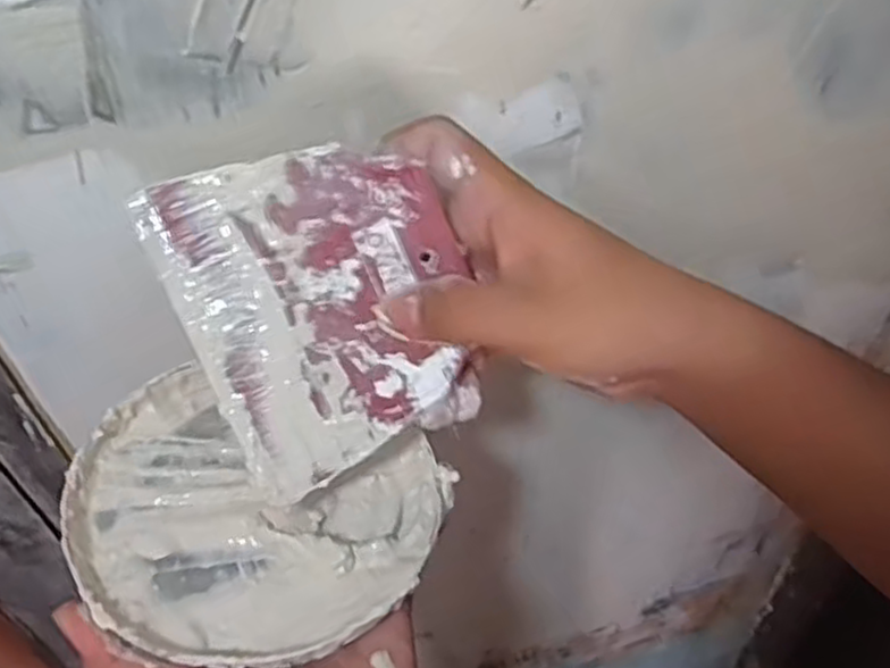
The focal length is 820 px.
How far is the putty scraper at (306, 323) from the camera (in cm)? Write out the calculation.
Endpoints: (184, 175), (329, 485)
Actual span ~ 12.9 cm
Span in the image = sqrt((329 - 184)**2 + (485 - 175)**2) = 342 px
Depth = focal length * actual span / span in the image = 820 * 12.9 / 342 = 30.9 cm
